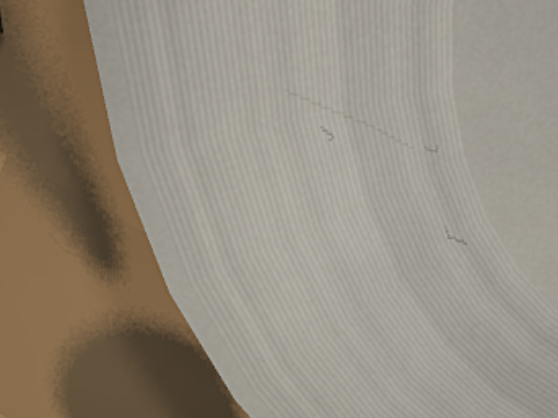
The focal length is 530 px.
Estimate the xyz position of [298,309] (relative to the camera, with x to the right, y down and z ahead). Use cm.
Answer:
(0.3, 1.5, 7.9)

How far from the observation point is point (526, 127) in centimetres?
8.2

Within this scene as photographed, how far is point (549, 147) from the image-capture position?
0.271ft

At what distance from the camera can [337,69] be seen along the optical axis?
7.5 cm

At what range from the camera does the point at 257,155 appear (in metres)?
0.074

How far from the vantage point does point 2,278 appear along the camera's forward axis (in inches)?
3.88

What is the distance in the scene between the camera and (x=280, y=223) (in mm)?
76

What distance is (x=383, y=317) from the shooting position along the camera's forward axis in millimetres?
82

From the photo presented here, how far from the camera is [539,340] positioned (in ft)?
0.291

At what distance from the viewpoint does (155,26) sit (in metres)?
0.067
